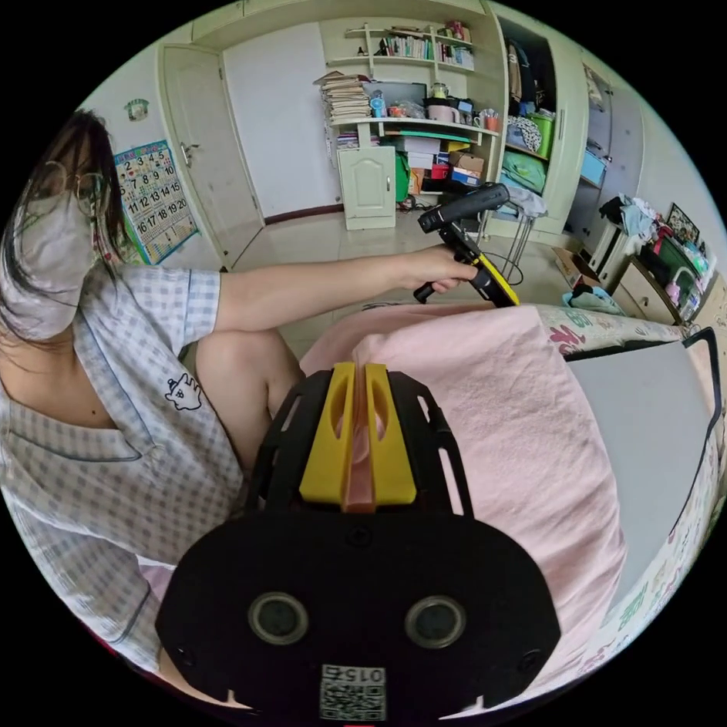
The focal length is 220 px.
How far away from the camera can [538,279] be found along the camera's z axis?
1.192 meters

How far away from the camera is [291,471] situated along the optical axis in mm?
63

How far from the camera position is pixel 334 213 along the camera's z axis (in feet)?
6.399

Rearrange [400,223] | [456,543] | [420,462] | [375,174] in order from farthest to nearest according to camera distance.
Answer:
[400,223]
[375,174]
[420,462]
[456,543]

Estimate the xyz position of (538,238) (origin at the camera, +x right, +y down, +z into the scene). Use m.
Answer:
(1.684, -1.208, 1.471)

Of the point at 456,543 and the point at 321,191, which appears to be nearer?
the point at 456,543

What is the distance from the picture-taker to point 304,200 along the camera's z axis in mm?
1846

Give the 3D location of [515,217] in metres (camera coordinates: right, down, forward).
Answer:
(1.377, -1.326, 1.415)

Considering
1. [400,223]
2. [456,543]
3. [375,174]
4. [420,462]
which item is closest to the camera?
[456,543]

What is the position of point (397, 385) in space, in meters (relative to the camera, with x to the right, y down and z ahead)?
(0.016, 0.010, 0.102)

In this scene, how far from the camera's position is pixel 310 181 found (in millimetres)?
1676

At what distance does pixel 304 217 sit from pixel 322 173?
1.699ft

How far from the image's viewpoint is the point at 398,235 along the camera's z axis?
1.567 m

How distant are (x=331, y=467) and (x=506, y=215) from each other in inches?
91.17

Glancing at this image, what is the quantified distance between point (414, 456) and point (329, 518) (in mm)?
35

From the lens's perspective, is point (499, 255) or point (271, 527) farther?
point (499, 255)

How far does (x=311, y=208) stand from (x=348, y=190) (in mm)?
781

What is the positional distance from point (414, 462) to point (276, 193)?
2657mm

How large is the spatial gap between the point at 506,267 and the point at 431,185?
40.47 inches

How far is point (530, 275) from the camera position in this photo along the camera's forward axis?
3.991 feet

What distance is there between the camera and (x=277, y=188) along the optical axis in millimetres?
1720

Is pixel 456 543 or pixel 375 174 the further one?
pixel 375 174

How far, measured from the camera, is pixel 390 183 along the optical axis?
1314 mm
